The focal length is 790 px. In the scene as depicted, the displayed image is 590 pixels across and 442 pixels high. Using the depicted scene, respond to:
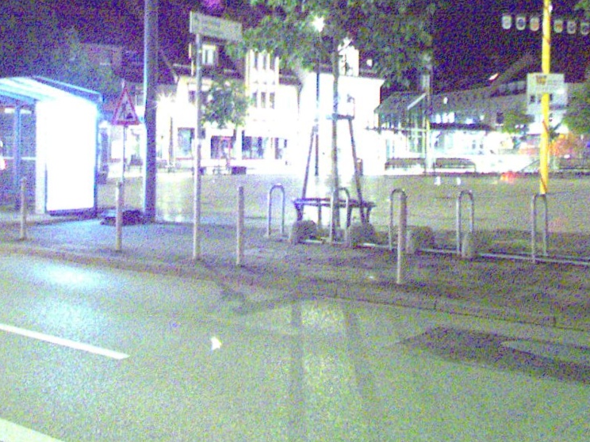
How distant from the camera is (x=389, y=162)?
1914 inches

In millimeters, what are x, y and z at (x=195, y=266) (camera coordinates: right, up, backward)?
(-1170, -519, -9281)

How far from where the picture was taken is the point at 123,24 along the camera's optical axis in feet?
175

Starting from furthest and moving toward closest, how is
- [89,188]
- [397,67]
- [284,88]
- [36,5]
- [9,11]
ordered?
[284,88] > [36,5] > [9,11] > [89,188] > [397,67]

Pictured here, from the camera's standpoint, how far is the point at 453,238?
12.4 meters

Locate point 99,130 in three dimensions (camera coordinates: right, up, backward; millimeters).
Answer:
(-3768, 1688, -14880)

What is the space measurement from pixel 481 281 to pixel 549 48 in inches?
683

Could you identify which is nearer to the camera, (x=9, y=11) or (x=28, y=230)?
(x=28, y=230)

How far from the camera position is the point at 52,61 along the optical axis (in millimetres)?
28717

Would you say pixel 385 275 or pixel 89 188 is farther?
pixel 89 188

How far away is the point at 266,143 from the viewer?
2488 inches

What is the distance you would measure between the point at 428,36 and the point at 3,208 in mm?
10578

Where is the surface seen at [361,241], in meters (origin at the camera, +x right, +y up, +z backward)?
(0.86, -0.26, -11.07)

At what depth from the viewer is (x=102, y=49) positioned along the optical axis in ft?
158

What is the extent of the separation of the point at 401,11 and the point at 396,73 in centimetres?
168

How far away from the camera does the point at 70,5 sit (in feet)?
181

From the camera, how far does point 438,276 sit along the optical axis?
8.97 m

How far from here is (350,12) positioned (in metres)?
12.2

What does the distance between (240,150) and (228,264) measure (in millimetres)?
48193

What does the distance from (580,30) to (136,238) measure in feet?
59.0

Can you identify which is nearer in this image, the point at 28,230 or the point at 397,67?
the point at 28,230

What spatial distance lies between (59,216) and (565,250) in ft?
27.4

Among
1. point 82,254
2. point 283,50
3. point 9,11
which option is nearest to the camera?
point 82,254
